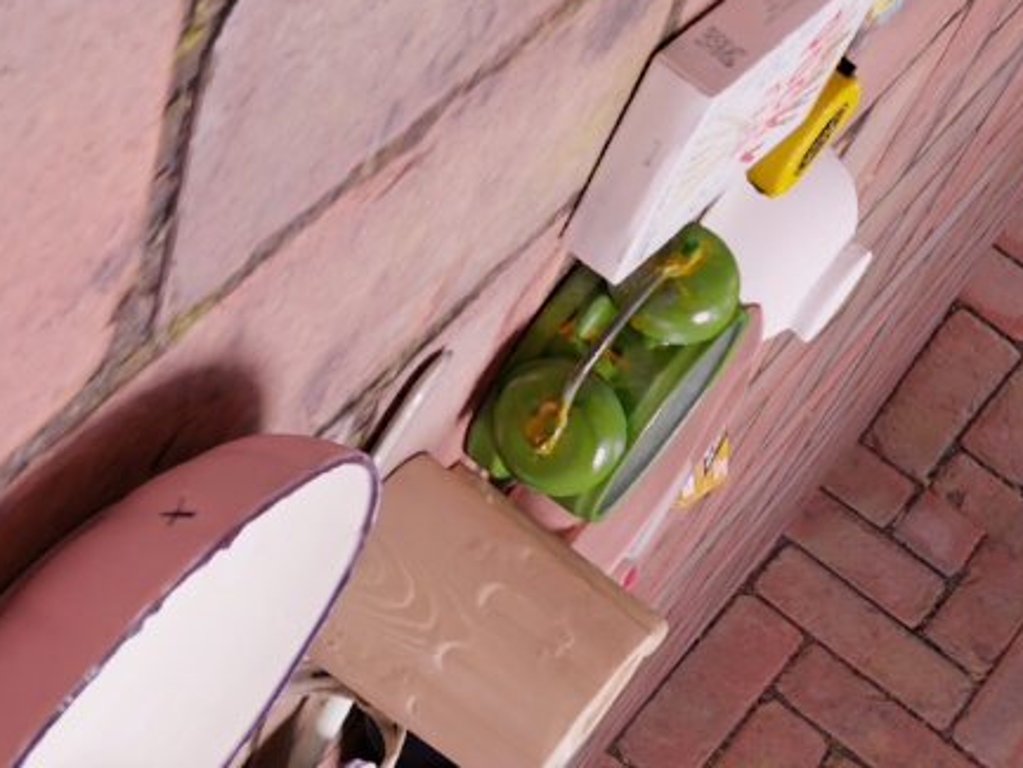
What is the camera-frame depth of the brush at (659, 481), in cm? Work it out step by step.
Edges: (513, 505), (763, 314)
Real span across the view ≈ 13.3 cm
Span in the image = √((763 - 513)² + (505 - 314)²) = 315 px
Focal length ≈ 2170 px
Depth = focal length · real span / span in the image = 2170 · 13.3 / 315 = 91.6 cm
